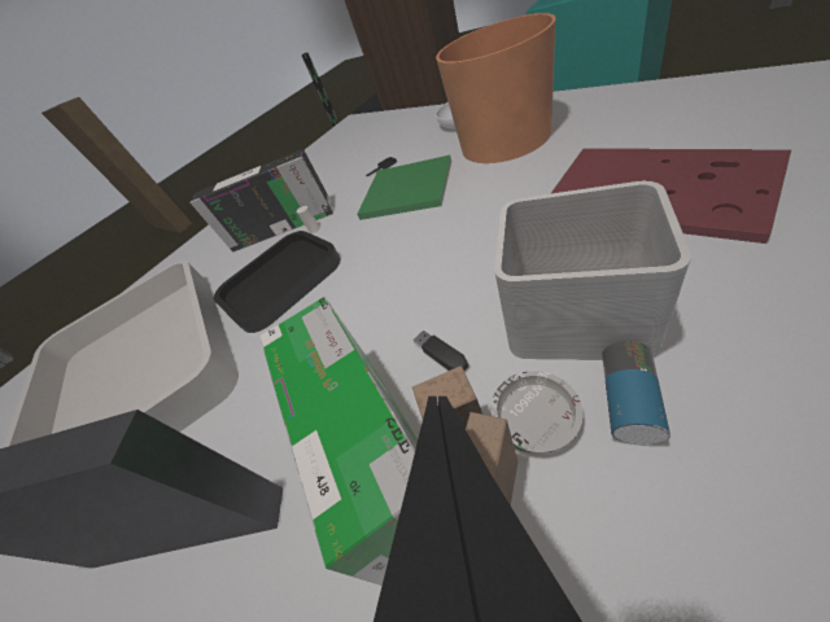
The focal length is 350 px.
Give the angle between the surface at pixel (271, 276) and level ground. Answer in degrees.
0°

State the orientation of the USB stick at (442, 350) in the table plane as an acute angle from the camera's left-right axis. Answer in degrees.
48°

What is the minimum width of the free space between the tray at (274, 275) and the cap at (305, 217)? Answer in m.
0.016 m

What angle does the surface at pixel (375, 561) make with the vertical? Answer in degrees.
0°

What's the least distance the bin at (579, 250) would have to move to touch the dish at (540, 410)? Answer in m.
0.016 m

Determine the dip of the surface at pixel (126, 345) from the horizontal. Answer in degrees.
0°

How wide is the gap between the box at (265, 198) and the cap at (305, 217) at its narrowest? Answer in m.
0.015 m

